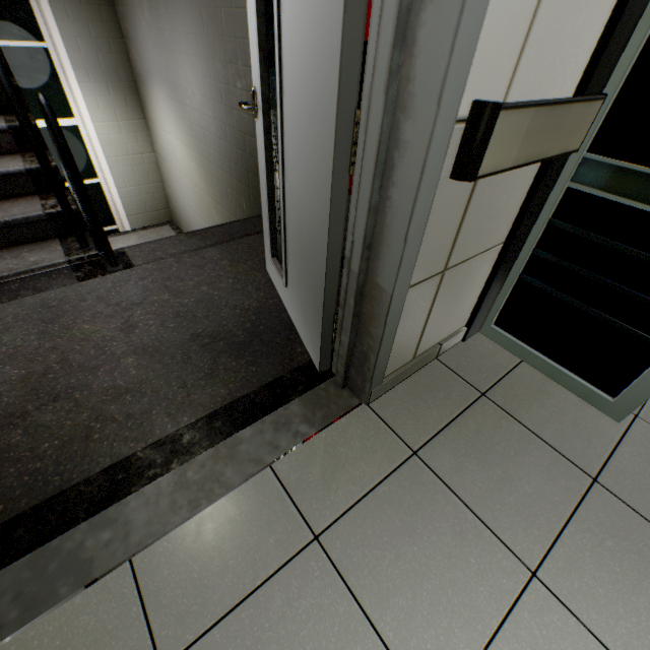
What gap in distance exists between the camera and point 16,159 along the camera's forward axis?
6.88ft

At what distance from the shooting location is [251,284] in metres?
2.12

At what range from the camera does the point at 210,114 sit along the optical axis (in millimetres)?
3418

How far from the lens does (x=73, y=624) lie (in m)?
0.90

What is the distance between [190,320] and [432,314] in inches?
51.1

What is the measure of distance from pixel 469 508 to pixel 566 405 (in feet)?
2.54

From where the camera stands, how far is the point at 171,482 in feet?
3.90

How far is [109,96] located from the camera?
16.3 feet

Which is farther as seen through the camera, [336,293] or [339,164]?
[336,293]

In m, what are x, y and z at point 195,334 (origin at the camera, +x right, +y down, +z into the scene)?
(-0.70, 0.05, 1.76)

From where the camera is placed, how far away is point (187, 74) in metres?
3.50

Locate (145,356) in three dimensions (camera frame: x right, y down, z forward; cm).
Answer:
(-89, 16, 162)

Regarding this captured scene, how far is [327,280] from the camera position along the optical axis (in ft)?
4.07

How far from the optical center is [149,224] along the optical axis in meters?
6.33

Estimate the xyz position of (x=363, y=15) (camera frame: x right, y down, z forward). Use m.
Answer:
(0.09, -0.72, 0.76)

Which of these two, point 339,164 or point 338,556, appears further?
point 338,556

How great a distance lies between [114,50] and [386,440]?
6.49 meters

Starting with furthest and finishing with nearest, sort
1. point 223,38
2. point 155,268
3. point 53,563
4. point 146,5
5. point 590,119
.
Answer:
point 146,5
point 223,38
point 155,268
point 590,119
point 53,563

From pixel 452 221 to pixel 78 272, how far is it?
215cm

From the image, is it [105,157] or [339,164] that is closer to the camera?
[339,164]

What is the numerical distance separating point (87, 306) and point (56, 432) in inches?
33.0

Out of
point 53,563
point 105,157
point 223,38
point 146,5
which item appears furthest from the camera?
point 105,157

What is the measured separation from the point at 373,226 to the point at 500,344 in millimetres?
1232
